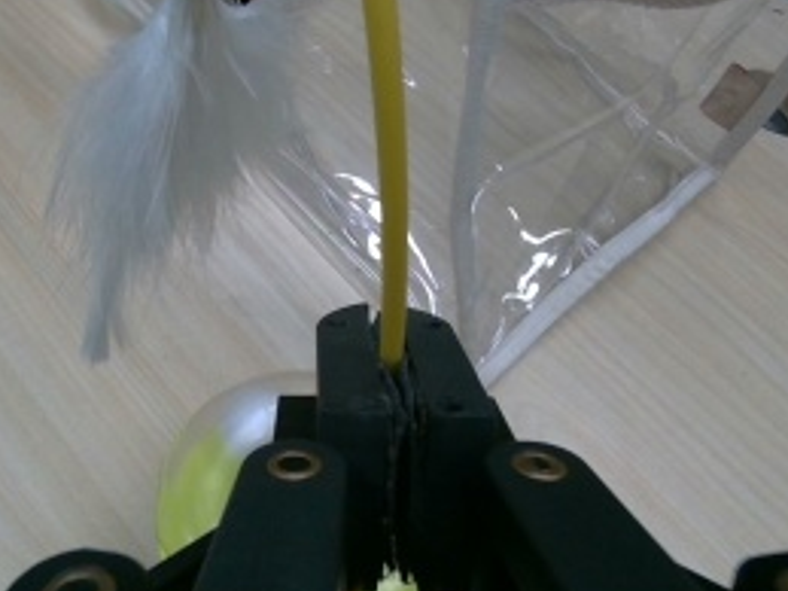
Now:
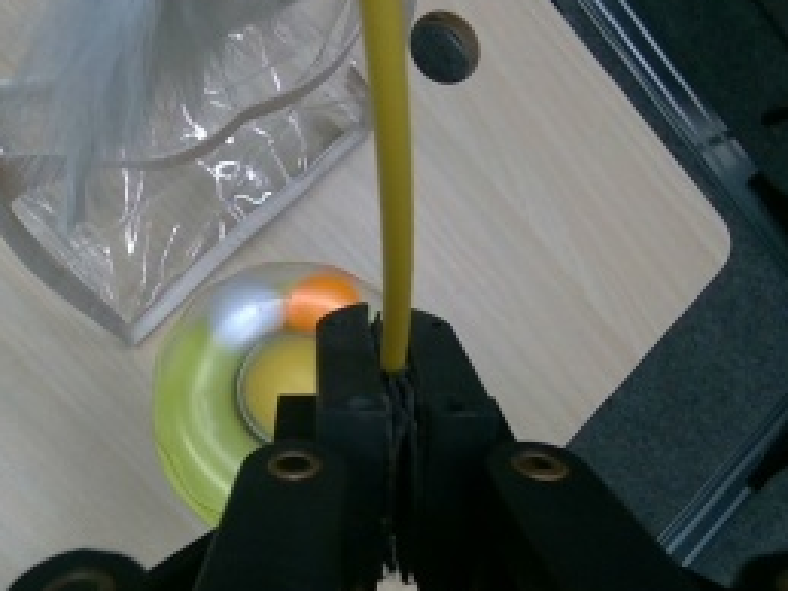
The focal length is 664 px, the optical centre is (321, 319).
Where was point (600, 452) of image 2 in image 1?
out of view
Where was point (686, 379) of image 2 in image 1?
out of view
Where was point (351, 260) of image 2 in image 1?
[729, 315]
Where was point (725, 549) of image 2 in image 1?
out of view
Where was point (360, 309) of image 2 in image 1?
on the gripper
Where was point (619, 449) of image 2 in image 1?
out of view
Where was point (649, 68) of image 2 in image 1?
out of view
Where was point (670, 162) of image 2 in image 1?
out of view
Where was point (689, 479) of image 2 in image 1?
out of view
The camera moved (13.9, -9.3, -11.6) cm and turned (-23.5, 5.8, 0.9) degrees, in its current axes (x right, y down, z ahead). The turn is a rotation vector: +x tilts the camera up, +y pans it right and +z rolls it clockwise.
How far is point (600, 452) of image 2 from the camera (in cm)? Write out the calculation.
Same point in image 1: out of view, so can't triangulate
Estimated depth ~ 111.5 cm
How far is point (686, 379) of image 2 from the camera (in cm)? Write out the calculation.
Same point in image 1: out of view, so can't triangulate
Estimated depth ~ 115.4 cm
